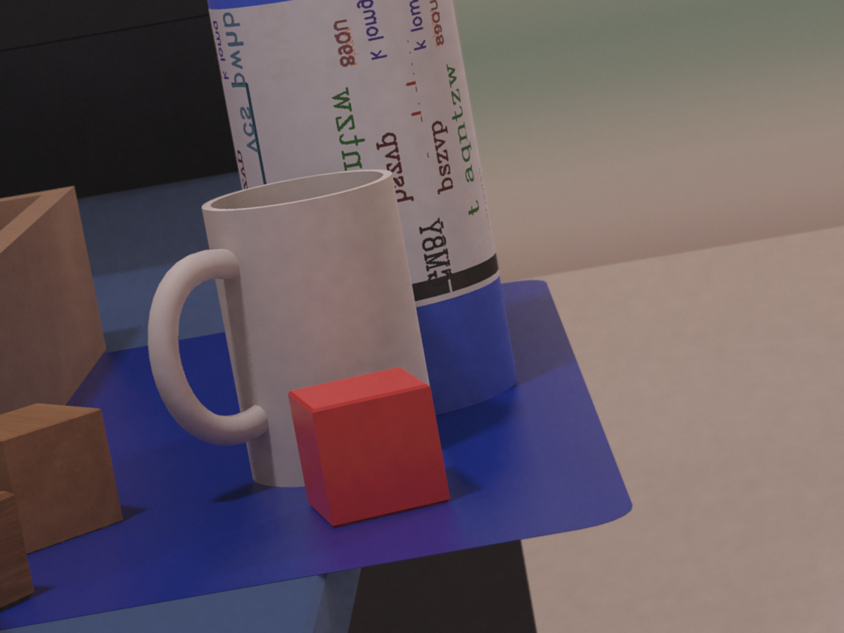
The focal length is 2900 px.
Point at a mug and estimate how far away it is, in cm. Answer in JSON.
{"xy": [292, 306], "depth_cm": 95.4}
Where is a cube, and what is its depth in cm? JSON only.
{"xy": [368, 446], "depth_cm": 90.2}
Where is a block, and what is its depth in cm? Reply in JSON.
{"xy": [58, 472], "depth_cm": 94.6}
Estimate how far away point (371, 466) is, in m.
0.903
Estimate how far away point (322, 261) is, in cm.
95.2
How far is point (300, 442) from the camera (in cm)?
92.9
